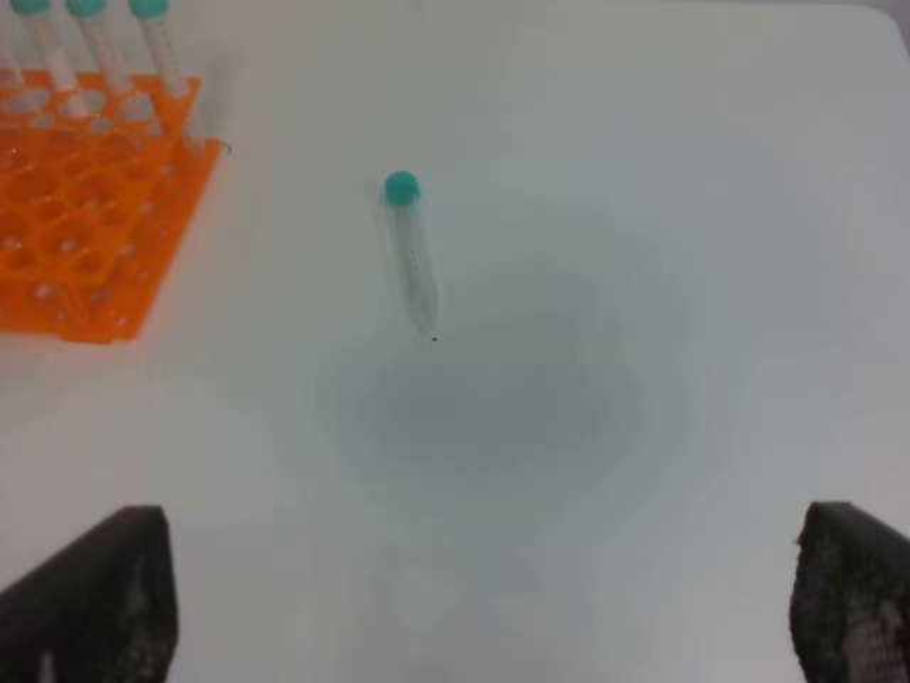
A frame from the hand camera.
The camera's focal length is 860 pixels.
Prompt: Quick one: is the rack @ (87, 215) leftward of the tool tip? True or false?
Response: True.

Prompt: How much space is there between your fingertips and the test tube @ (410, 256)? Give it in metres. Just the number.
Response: 0.397

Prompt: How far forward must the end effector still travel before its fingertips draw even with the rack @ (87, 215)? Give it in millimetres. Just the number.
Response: 357

